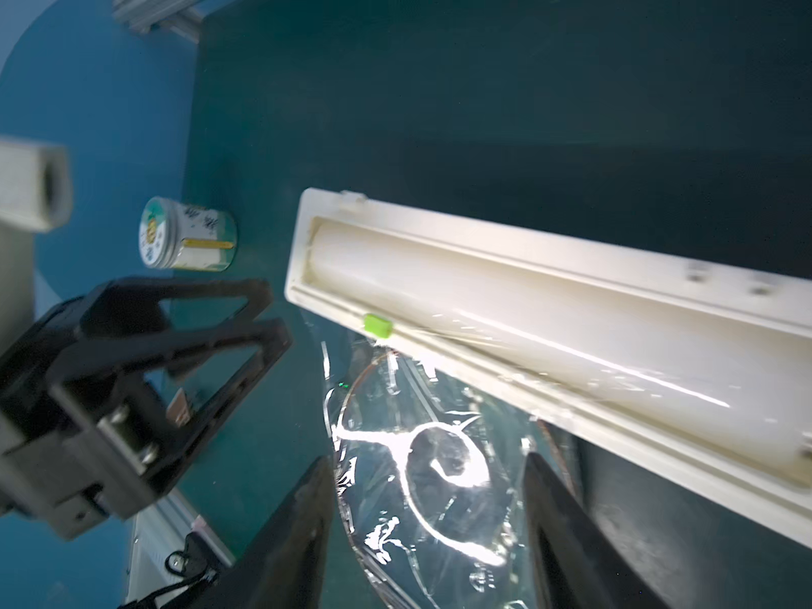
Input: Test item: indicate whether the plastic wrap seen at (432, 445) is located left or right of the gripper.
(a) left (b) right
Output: (b)
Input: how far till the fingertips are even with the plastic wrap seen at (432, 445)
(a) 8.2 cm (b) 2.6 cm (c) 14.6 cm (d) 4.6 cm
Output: (c)
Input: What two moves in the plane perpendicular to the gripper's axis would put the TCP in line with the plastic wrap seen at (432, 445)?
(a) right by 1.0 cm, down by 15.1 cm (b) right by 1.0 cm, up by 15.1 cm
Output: (a)
